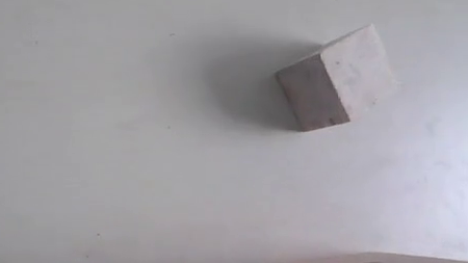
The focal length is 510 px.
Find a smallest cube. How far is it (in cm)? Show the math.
Location: (339, 83)
Edges: (322, 48), (357, 116)
Size in the image = √((357 - 322)² + (116 - 48)²) = 76 px
Actual size ≈ 3.9 cm
Depth = focal length × actual size / size in the image = 510 × 3.9 / 76 = 26.2 cm
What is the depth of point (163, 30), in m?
0.270
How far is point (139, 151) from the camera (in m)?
0.263
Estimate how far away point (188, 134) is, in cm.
27.4
